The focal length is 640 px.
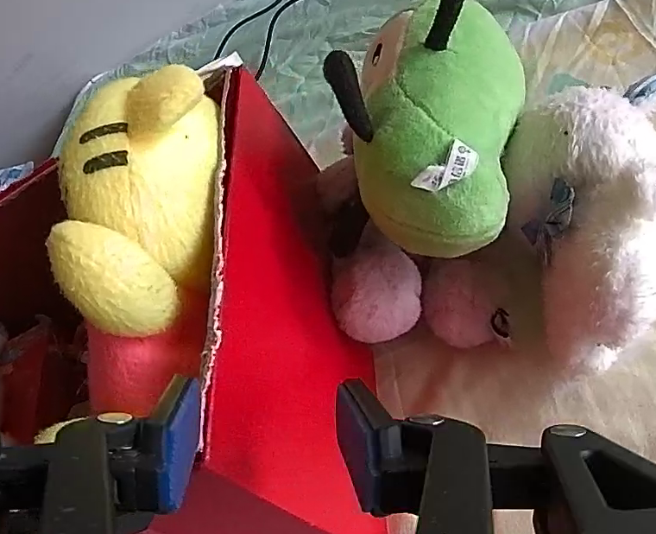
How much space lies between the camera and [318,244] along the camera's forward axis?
29.1 centimetres

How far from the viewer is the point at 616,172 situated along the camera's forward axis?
22.1 cm

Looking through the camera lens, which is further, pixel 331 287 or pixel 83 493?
pixel 331 287

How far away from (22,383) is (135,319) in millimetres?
208

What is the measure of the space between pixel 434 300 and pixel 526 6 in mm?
250

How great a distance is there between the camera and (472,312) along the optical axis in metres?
0.27

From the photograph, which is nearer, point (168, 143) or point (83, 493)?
point (83, 493)

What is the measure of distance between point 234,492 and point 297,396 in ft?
0.17

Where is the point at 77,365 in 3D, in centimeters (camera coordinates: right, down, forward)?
(-14.4, 5.8, 35.0)

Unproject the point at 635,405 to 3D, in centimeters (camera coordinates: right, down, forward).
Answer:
(12.4, 5.6, 23.5)

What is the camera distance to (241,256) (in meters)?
0.21

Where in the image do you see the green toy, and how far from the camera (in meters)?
(441, 138), 0.215 meters

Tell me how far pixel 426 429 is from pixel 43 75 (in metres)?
0.77

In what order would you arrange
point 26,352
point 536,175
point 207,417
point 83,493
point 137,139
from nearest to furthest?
1. point 83,493
2. point 207,417
3. point 137,139
4. point 536,175
5. point 26,352

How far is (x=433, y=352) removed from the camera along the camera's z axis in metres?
0.30

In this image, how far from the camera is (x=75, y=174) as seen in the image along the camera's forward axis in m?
0.21

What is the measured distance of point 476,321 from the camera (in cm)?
26.7

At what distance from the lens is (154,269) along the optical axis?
205 mm
